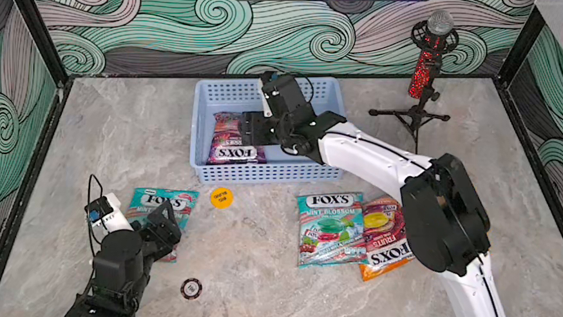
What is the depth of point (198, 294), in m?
0.870
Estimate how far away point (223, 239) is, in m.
0.944
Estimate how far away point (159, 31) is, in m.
1.195
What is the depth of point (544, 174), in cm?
110.2
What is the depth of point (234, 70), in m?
1.267
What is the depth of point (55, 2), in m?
1.107
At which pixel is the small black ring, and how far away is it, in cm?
(190, 288), 87.8 cm
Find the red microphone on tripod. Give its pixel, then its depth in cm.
(432, 38), 97.7 cm
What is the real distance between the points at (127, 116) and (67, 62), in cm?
24.7
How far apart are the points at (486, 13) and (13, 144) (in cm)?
115.2
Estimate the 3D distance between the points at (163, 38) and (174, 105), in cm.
18.2
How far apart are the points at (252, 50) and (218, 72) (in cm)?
11.7
